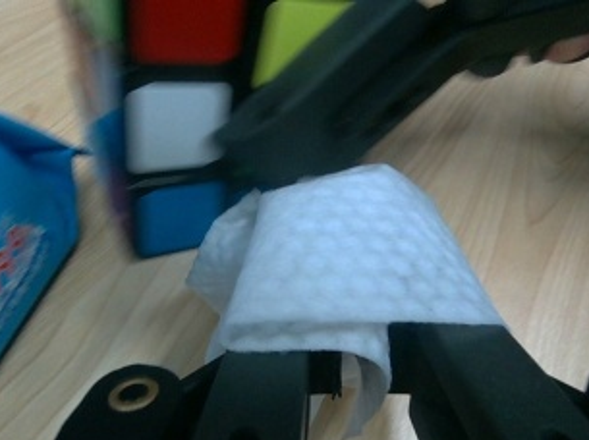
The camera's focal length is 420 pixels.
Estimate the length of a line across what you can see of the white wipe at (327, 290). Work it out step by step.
Real size ~ 4.5 cm
Edges: (254, 193), (388, 370)
Size in the image = sqrt((388 - 254)**2 + (370 - 193)**2) = 222 px
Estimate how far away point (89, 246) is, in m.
0.16
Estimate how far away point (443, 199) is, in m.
0.19
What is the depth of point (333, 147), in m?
0.08
